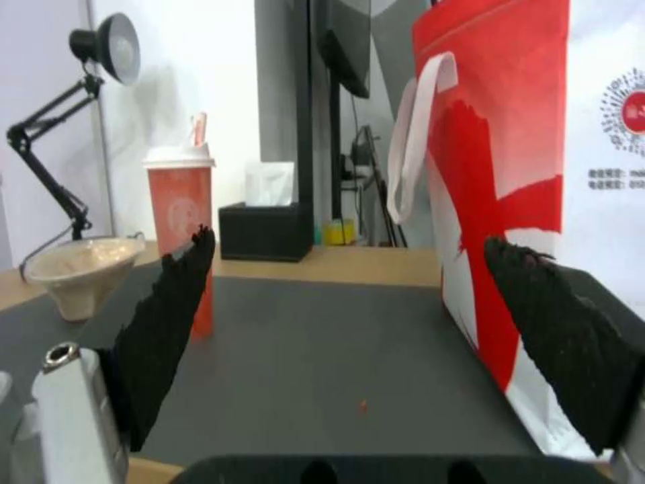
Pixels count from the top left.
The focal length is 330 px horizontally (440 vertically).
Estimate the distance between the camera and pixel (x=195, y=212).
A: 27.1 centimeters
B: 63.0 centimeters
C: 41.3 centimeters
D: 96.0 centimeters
C

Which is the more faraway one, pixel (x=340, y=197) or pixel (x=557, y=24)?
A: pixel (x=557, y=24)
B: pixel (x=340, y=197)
B

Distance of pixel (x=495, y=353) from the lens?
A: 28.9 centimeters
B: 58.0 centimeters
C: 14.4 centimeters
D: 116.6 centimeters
A

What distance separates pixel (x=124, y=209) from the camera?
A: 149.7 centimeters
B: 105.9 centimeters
B

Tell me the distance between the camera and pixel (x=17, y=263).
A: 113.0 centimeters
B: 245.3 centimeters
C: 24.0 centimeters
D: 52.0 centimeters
A

